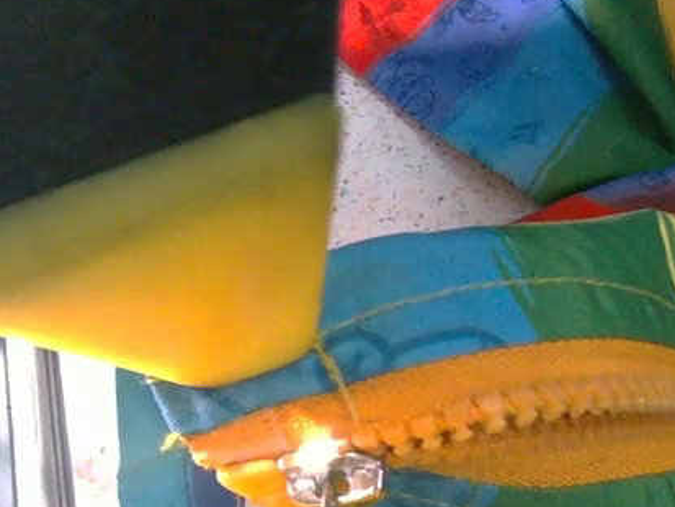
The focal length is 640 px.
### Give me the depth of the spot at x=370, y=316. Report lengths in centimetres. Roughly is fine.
Depth: 8 cm.

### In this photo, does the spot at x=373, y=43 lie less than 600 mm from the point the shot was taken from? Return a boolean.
true

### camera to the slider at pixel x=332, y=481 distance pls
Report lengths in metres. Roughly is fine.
It's 0.07 m away.

